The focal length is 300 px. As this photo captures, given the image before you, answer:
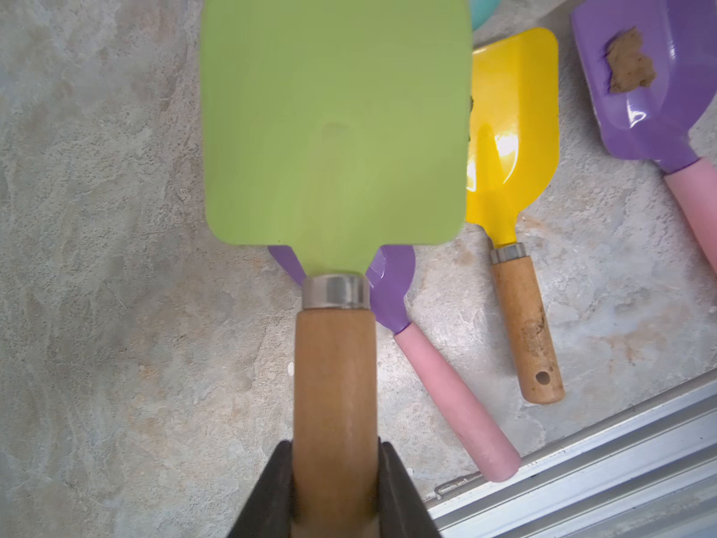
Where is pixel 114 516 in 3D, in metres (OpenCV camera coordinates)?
(-0.196, 0.186, 0.220)

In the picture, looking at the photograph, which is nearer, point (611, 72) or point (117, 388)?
point (611, 72)

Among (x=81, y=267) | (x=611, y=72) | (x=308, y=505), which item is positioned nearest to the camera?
(x=308, y=505)

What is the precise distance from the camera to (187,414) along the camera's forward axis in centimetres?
21.1

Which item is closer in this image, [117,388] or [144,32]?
[144,32]

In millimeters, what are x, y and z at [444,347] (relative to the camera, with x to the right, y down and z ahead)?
(57, 50, 205)

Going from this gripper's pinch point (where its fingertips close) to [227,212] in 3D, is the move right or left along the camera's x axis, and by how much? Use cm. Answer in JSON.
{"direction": "left", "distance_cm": 3.3}

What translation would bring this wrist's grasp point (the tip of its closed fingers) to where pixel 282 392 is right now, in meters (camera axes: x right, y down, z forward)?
(-0.048, 0.028, 0.116)

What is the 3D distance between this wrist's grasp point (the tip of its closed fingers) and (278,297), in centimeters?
12.5

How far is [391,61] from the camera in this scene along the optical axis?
86 mm

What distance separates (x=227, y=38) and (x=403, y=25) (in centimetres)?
4.8

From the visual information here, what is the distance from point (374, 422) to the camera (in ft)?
0.254

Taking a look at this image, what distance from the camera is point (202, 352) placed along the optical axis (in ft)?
0.676

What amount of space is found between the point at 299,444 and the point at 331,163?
0.231 ft

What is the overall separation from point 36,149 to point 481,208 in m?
0.297

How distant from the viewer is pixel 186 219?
0.647 ft

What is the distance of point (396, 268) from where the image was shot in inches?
7.57

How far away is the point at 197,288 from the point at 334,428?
170 millimetres

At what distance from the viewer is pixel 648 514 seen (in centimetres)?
21.3

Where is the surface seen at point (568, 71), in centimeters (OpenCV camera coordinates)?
(12.1, -10.7, 18.8)

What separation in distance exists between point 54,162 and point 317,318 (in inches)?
9.54

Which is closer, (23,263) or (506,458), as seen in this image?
(506,458)

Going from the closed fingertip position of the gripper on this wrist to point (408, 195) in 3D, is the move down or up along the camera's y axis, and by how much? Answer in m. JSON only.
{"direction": "up", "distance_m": 0.074}

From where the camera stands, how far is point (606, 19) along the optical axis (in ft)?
0.564

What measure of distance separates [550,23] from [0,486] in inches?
19.84

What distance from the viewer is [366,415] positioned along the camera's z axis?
0.244 ft

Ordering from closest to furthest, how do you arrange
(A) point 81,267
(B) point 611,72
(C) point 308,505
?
(C) point 308,505 → (B) point 611,72 → (A) point 81,267
